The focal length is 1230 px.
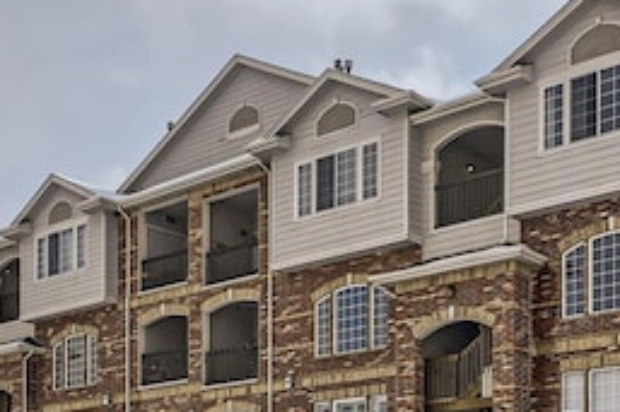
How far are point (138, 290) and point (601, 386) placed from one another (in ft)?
52.6

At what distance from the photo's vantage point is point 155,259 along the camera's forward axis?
36.2 metres

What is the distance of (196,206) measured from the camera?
115 feet

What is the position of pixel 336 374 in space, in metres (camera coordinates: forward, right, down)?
(29.95, 0.66, 4.12)

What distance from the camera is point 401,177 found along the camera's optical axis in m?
29.1

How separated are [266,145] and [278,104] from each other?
2350mm

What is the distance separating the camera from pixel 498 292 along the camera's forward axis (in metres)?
25.6

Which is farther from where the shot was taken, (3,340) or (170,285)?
(3,340)

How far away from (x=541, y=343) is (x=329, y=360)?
6.34m

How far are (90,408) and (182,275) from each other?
17.4ft

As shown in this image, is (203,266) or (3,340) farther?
(3,340)

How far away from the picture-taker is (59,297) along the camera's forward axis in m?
38.6

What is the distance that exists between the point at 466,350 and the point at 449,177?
16.2 feet

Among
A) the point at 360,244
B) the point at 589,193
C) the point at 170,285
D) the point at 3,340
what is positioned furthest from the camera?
the point at 3,340

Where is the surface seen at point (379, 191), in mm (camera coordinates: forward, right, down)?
(29547, 1692, -347)

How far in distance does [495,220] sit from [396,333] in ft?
11.1

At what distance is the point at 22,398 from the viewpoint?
3982 cm

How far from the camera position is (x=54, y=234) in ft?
129

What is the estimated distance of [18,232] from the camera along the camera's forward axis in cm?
4072

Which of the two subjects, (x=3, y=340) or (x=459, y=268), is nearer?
(x=459, y=268)

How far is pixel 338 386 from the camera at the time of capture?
29816 millimetres

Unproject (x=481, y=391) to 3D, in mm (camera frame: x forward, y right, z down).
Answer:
(26441, 3722, 4043)

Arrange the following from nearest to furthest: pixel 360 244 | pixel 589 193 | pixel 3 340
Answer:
pixel 589 193
pixel 360 244
pixel 3 340
